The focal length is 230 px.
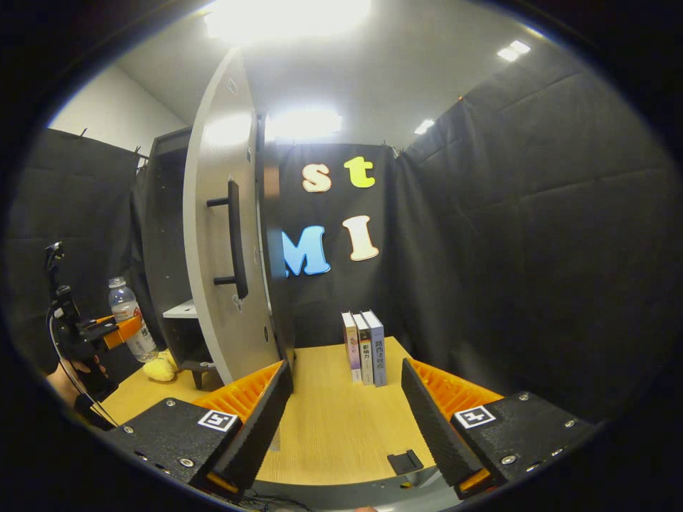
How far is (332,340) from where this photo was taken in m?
1.147

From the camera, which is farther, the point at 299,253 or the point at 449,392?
the point at 299,253

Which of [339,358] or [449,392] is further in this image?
[339,358]

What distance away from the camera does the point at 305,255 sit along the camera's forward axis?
121.0 cm

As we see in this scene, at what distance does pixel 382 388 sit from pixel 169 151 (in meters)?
0.975

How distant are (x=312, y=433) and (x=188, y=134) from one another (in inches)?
36.75

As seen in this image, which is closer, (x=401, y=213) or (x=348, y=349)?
(x=348, y=349)

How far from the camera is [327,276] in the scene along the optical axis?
1.204 meters

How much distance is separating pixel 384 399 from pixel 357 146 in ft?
5.140

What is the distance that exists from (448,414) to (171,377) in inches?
34.58

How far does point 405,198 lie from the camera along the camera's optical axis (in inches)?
51.18

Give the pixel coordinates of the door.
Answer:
(219, 242)

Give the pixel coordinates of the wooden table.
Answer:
(329,427)

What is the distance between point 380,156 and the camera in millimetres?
1386

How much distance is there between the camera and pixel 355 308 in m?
1.190

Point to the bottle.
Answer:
[125, 312]

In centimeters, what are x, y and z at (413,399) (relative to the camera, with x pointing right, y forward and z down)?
(4.2, 10.4, 9.6)

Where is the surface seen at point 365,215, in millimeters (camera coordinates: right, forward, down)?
(137, 1291, -269)

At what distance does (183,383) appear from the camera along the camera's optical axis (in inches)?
20.42

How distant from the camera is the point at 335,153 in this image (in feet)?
4.401
